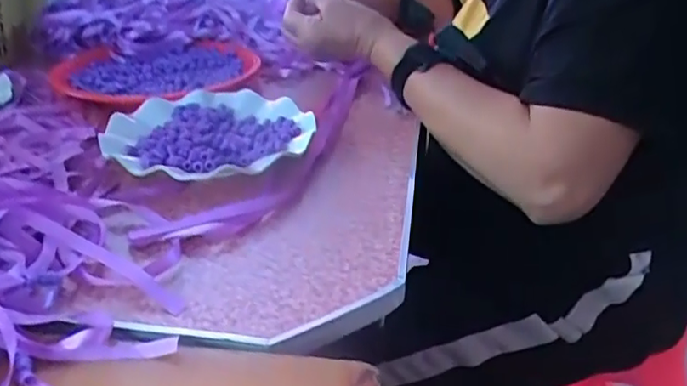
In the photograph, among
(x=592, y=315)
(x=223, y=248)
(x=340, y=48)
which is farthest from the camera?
(x=340, y=48)

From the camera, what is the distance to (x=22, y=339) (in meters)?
0.327

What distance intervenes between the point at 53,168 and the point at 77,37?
0.360 meters

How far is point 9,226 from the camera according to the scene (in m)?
0.398

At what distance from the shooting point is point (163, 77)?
739 millimetres

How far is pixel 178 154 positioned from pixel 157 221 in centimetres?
7.7

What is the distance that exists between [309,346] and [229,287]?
0.224 ft

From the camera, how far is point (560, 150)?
528 millimetres

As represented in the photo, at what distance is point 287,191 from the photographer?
47.8 cm

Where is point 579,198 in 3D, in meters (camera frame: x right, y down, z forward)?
(0.205, 0.005, 0.535)

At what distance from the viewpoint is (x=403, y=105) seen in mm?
667

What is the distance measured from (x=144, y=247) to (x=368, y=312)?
0.531ft

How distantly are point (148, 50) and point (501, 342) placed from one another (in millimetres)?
552

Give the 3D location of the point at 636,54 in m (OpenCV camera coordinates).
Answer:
(0.272, -0.128, 0.572)

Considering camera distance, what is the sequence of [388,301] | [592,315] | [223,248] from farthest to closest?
[592,315]
[223,248]
[388,301]

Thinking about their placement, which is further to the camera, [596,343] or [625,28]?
[596,343]

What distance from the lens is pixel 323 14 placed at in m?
0.696

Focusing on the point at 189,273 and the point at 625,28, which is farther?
the point at 625,28

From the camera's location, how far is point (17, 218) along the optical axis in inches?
15.84

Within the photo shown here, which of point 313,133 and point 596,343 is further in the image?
point 596,343

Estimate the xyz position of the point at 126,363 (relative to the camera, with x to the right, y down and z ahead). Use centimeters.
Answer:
(-11.4, 9.0, 32.4)

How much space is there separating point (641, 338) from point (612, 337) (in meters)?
0.041

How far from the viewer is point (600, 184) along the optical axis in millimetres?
529
